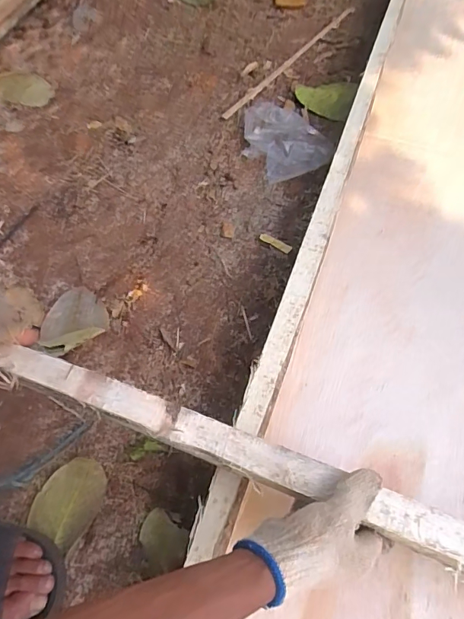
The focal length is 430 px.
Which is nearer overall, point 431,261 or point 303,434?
point 303,434

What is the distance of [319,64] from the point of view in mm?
939

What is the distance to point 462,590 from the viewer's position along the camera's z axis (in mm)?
463

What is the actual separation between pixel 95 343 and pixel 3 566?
0.970 ft

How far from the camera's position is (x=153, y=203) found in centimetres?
76.6

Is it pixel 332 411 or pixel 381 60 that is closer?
pixel 332 411

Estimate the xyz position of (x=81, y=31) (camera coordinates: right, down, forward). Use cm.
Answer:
(-33.2, -60.7, 97.0)

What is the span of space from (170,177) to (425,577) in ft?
2.332

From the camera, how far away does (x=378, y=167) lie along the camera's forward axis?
758mm

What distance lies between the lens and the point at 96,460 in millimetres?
558

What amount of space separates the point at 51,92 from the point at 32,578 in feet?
2.914

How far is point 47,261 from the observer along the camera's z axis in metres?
0.702

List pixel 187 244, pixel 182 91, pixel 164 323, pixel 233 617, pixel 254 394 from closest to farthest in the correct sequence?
pixel 233 617
pixel 254 394
pixel 164 323
pixel 187 244
pixel 182 91

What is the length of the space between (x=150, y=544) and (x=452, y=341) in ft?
1.578

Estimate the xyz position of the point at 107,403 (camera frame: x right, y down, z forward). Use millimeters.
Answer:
(-130, 99, 446)

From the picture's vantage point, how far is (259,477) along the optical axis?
0.423 meters

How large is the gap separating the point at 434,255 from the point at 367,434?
0.307 m

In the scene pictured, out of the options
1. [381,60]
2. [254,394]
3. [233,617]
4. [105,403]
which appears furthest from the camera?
[381,60]

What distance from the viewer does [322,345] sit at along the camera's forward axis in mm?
607

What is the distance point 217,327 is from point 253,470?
0.265 meters

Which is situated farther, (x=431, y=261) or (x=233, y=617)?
(x=431, y=261)

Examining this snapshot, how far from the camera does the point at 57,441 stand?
56.9 cm

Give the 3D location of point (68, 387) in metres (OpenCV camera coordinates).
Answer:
(-0.173, 0.083, 0.450)
